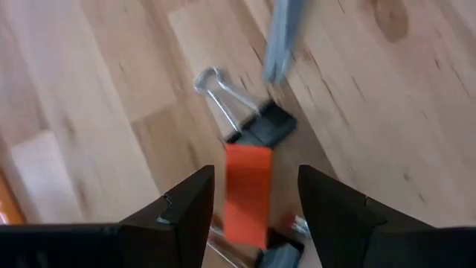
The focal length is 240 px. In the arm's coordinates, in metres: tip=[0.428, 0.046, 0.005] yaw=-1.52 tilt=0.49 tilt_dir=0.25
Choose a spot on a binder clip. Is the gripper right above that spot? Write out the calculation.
Binder clip: at (266, 127)
Going straight down, the gripper lands at: (261, 178)
Error right in the picture ≈ 0.003 m
Error up in the picture ≈ 0.025 m
Picture right, in the arm's axes = (cos(yaw), sin(yaw)) = (cos(-1.52), sin(-1.52)) = (0.051, -0.999)
Picture up, in the arm's axes = (-sin(yaw), cos(yaw)) = (0.999, 0.051)
Move = error right * picture right + error up * picture up = 0.003 * (0.051, -0.999) + 0.025 * (0.999, 0.051) = (0.025, -0.002) m
Target = tip + move = (0.428, 0.046) + (0.025, -0.002) = (0.453, 0.044) m
Length of the move = sqrt(0.025^2 + (-0.002)^2) = 0.025 m
Lined up (within 0.02 m)? 0.025 >= 0.02, so no
